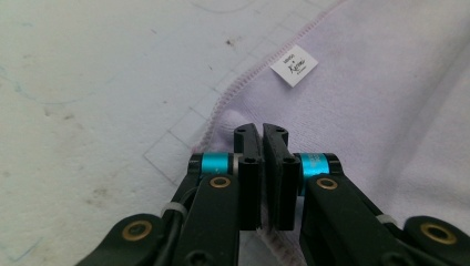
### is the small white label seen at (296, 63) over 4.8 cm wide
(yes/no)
no

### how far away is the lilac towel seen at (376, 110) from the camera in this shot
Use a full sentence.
The depth of the lilac towel seen at (376, 110) is 14.3 cm.

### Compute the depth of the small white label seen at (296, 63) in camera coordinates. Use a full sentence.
From the lens, the small white label seen at (296, 63) is about 16.1 cm away.

